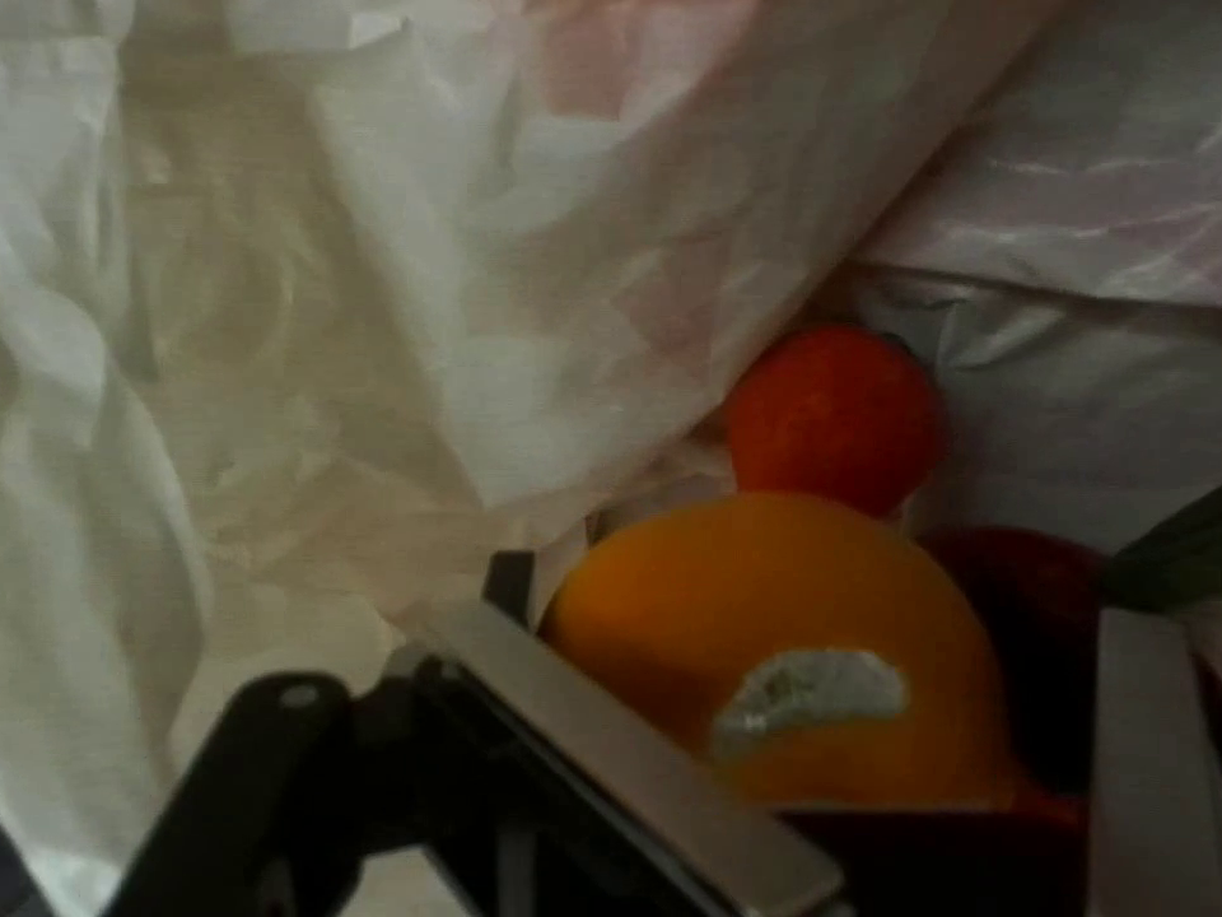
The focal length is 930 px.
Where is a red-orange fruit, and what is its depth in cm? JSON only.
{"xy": [830, 414], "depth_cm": 19.0}
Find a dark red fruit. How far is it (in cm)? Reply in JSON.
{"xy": [1027, 575], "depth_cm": 15.3}
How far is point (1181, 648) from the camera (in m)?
0.123
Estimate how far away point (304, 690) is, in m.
0.107
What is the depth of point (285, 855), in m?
0.081
